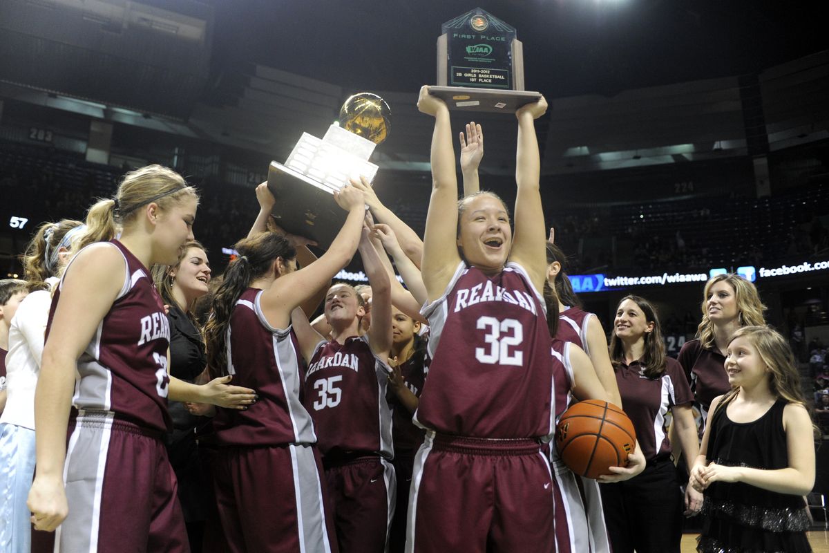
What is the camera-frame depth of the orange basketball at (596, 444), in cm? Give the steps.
Edges: (555, 439), (636, 439)
True size parallel to the image plane ≈ 30.1 cm
Size in pixels = 636 - 555 = 81 px
Focal length ≈ 660 px
Depth = focal length × true size / size in pixels = 660 × 30.1 / 81 = 245.3 cm
